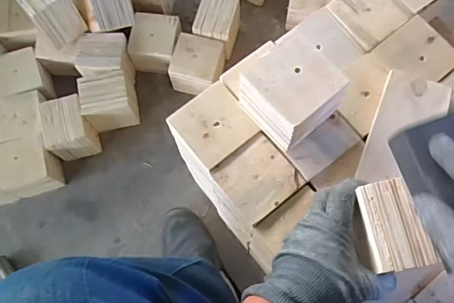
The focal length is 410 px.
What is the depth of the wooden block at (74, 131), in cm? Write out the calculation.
Edges: (59, 97), (75, 160)
Physical span ≈ 12.8 cm
Span in pixels = √((75 - 59)² + (160 - 97)²) = 65 px
Distance from the camera = focal length · physical span / span in pixels = 410 · 12.8 / 65 = 80.7 cm
